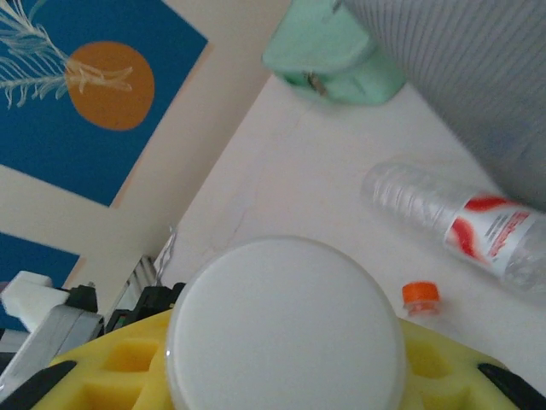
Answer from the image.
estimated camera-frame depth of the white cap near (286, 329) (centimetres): 5.5
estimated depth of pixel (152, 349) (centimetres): 6.7
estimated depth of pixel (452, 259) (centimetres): 31.6
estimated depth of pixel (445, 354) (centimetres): 6.6
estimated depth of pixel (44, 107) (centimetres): 59.1
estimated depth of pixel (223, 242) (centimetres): 59.1
